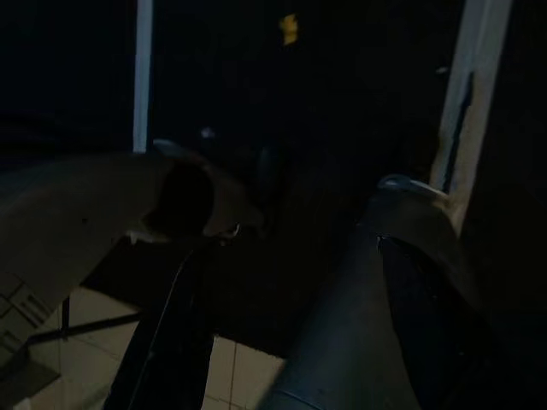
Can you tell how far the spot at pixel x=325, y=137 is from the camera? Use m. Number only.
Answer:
0.649
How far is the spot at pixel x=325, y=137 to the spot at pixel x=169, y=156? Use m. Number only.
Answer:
0.369
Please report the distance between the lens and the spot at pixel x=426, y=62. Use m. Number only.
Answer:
0.574
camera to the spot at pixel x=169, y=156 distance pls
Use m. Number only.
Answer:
0.347
